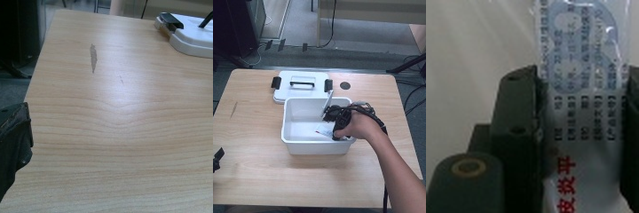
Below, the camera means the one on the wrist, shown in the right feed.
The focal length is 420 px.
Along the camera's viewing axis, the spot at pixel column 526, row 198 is 80 mm out.
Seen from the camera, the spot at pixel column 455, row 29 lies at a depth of 175 mm.
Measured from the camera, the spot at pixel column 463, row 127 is 190 mm away.
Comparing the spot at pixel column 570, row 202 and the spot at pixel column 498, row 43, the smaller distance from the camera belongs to the spot at pixel column 570, row 202.
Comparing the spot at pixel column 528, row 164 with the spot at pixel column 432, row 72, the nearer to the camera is the spot at pixel column 528, row 164.
